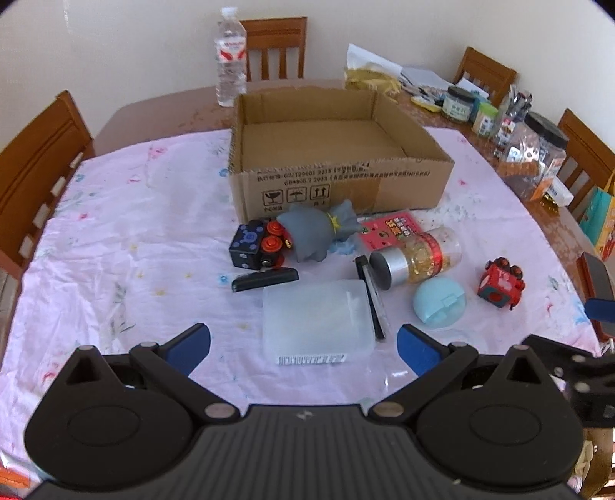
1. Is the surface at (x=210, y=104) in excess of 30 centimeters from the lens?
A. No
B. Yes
B
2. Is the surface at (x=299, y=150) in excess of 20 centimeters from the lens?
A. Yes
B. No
A
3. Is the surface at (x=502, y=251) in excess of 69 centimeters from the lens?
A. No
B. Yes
A
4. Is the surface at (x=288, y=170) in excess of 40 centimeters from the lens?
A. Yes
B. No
B
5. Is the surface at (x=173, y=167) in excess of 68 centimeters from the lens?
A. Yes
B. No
B
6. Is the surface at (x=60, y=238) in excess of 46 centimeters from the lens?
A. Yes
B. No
B
